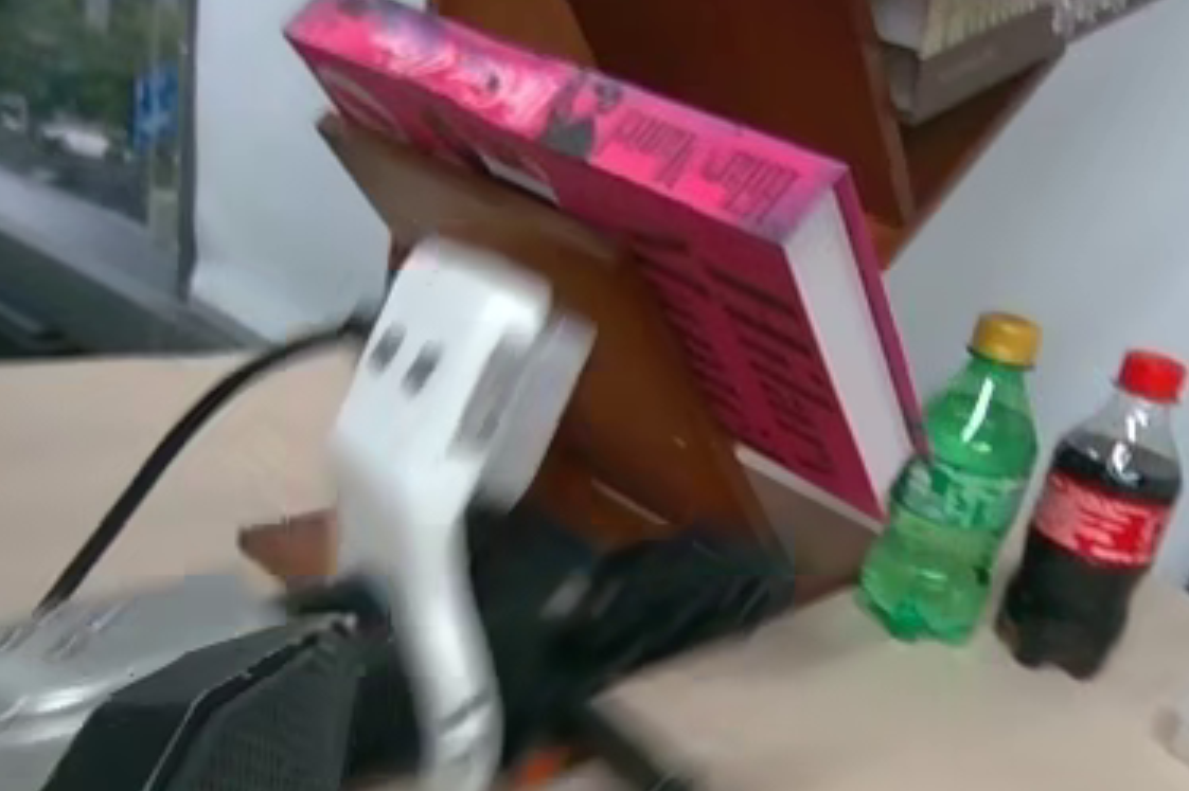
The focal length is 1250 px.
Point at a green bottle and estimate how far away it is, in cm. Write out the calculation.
Position in the image: (939, 525)
Edge pixels: (907, 638), (1014, 319)
Span in pixels = sqrt((1014 - 907)**2 + (638 - 319)**2) = 336 px
Physical span ~ 15.6 cm
Depth = focal length * physical span / span in pixels = 1250 * 15.6 / 336 = 58.0 cm
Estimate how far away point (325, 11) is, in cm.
48.1
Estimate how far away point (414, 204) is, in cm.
50.3
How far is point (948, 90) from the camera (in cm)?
50.7
